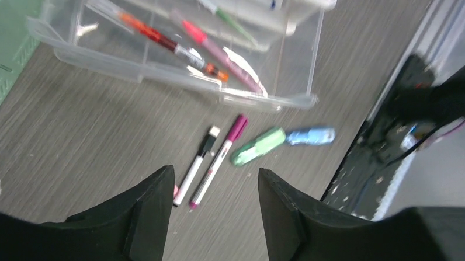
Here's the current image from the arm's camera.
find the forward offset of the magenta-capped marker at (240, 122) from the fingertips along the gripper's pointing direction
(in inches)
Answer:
6.2 in
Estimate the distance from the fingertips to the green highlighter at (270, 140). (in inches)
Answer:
8.6 in
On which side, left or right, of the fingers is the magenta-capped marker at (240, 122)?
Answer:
right
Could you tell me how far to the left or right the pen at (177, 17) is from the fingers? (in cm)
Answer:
4.8 cm left
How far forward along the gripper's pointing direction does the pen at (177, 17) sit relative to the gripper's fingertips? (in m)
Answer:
0.232 m
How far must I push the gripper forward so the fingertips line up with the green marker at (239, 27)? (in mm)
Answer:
194 mm
